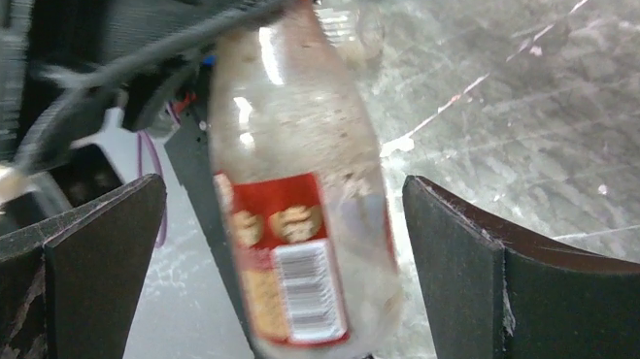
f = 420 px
The distance separating the bottle at 293,142 from the fingertips is 23 mm.
